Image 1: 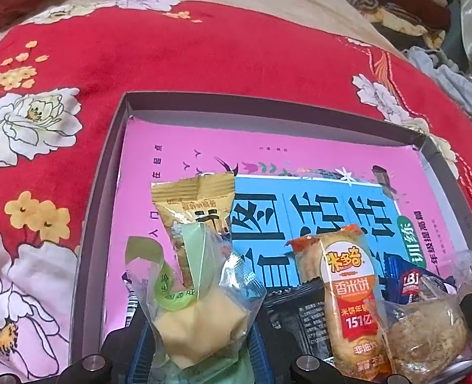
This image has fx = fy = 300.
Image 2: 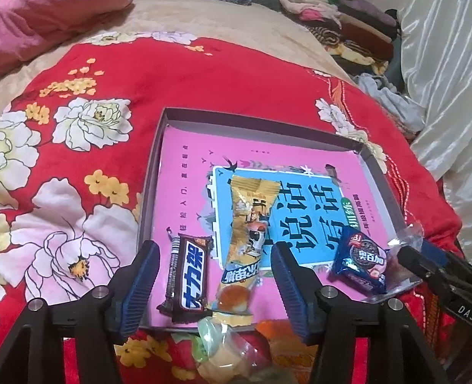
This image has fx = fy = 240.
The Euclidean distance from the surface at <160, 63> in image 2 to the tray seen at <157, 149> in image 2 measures 232 millimeters.
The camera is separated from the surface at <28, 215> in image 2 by 161 millimeters.
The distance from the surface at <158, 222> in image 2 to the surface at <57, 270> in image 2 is 99 millimeters.
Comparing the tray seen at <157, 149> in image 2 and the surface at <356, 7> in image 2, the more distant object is the surface at <356, 7> in image 2.
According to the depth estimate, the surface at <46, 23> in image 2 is 312 millimeters from the camera.
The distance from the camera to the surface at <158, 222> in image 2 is 197 millimeters.
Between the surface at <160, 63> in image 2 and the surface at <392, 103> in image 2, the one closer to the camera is the surface at <160, 63> in image 2.
